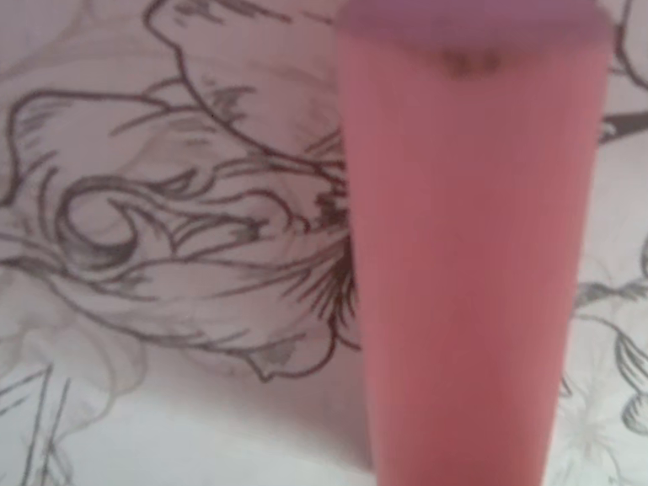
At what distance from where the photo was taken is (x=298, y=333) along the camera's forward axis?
0.309 ft

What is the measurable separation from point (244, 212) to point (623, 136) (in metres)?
0.056

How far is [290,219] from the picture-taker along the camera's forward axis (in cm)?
8.6

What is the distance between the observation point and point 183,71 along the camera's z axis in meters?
0.078

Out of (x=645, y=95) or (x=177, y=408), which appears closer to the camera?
(x=645, y=95)

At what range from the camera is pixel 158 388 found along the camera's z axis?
10.2cm

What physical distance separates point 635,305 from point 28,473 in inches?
4.18

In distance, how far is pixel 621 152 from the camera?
0.075 m

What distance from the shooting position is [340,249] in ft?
0.286

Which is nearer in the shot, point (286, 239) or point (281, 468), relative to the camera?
point (286, 239)

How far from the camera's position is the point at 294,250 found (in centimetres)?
8.8

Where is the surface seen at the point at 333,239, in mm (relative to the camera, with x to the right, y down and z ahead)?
(2, -1, 87)

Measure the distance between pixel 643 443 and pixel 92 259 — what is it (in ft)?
0.324

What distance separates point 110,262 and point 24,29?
3.0 centimetres

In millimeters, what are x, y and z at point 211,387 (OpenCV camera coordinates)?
(-17, 22, 101)

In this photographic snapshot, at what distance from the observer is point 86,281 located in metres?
0.094

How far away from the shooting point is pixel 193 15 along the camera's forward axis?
0.075 m

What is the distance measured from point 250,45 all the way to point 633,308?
70mm

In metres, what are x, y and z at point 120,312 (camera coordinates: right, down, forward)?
(-0.029, 0.010, 0.096)
